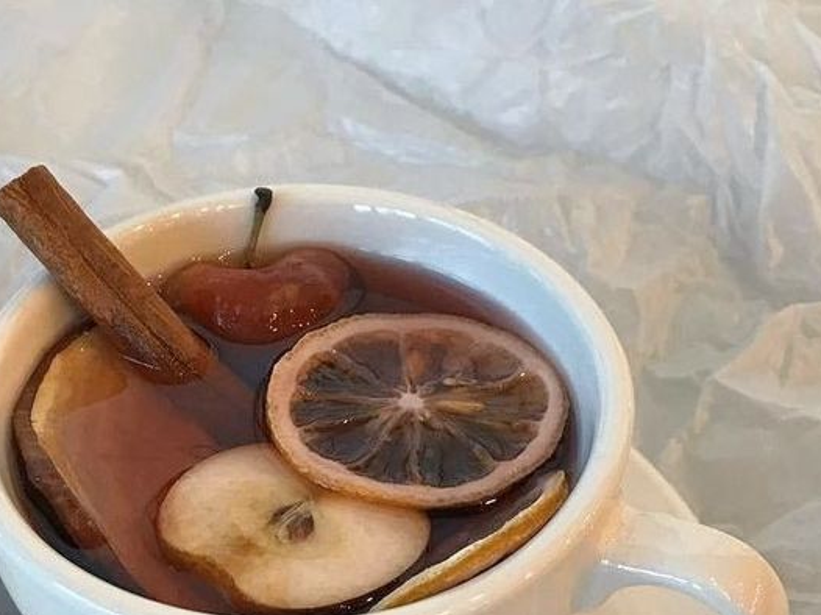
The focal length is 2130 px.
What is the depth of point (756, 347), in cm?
46.2
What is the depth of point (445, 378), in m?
0.377
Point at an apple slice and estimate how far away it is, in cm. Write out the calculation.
Pixel: (110, 459)
Edge pixels: (63, 344), (172, 603)
Apparent span = √((172 - 63)² + (603 - 344)²) = 281 px
True span ≈ 4.9 cm
Distance from the camera = focal length · true span / apparent span = 2130 · 4.9 / 281 = 37.1 cm
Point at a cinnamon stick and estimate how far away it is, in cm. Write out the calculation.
Pixel: (100, 277)
Edge pixels: (10, 183), (195, 376)
Apparent span = √((195 - 10)² + (376 - 183)²) = 267 px
True span ≈ 4.7 cm
Distance from the camera = focal length · true span / apparent span = 2130 · 4.7 / 267 = 37.5 cm
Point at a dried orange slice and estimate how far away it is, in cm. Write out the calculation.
Pixel: (415, 409)
Edge pixels: (266, 403), (565, 412)
Apparent span = √((565 - 266)² + (412 - 403)²) = 299 px
True span ≈ 5.2 cm
Distance from the camera = focal length · true span / apparent span = 2130 · 5.2 / 299 = 37.0 cm
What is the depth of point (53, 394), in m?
0.372
